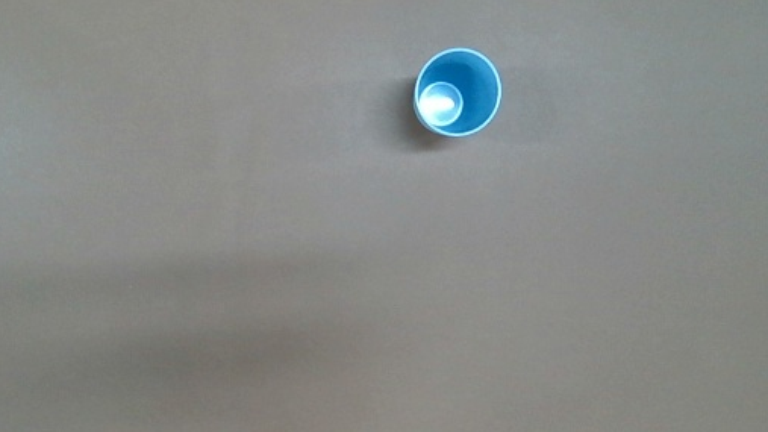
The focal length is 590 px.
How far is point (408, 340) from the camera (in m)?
0.677
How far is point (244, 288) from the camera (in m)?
0.676
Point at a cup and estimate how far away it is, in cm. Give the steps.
Pixel: (459, 85)
Endpoints: (457, 47), (457, 135)
Apparent size = 135 - 47 = 88 px
Physical size: about 8.8 cm
Depth = focal length * physical size / apparent size = 590 * 8.8 / 88 = 59.0 cm
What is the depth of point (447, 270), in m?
0.664
